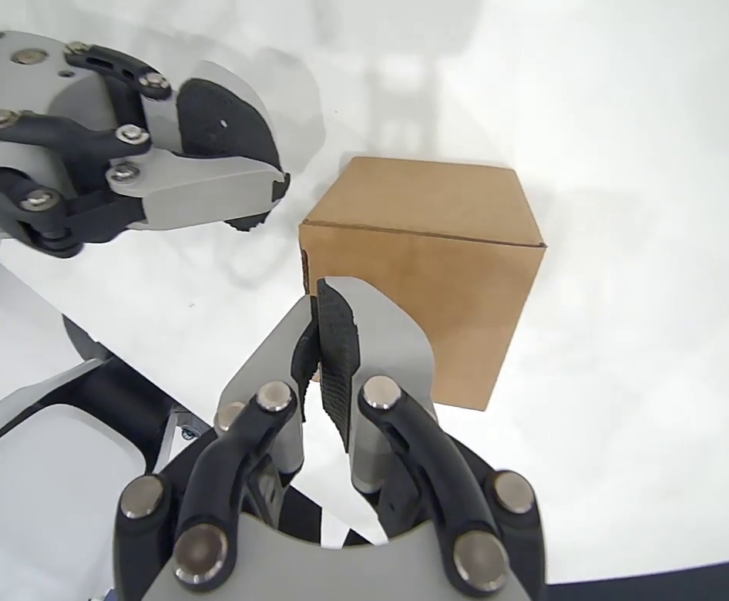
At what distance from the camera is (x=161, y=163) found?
0.118 m

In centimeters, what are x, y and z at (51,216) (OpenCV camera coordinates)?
(-9.0, -2.4, 10.0)

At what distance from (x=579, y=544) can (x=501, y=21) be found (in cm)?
44.0

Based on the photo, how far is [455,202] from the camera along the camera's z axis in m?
0.146

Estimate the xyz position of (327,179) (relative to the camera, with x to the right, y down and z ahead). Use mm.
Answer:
(-22, -67, 207)

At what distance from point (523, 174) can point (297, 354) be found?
148 millimetres

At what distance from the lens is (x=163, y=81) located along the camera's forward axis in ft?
0.393

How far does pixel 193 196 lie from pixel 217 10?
0.116 metres

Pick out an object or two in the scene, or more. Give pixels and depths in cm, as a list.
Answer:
- small brown cube-shaped carton [421,273]: 13.1 cm

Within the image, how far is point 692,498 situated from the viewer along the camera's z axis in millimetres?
283

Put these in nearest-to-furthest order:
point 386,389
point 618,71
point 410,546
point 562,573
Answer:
point 410,546 < point 386,389 < point 618,71 < point 562,573

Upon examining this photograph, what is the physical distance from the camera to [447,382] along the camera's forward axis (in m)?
0.159

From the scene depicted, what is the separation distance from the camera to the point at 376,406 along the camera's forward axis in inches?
3.18

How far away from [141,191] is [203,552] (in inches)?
4.07

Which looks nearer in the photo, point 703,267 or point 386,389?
point 386,389

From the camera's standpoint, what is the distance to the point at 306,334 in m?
0.110

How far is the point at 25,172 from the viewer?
0.332 feet

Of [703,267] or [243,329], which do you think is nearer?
[703,267]
